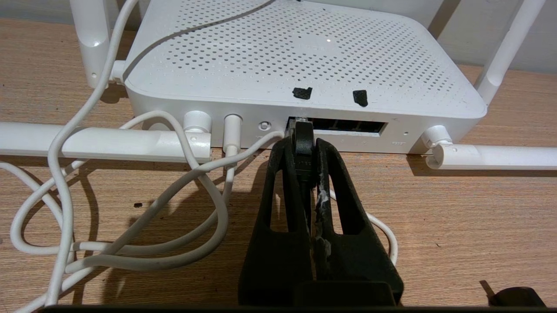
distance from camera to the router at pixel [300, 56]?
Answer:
159 mm
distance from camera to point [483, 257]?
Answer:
142 mm
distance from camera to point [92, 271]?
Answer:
107 mm
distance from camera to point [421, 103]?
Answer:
152 mm
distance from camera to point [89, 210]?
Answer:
123 mm
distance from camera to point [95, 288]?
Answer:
106 mm
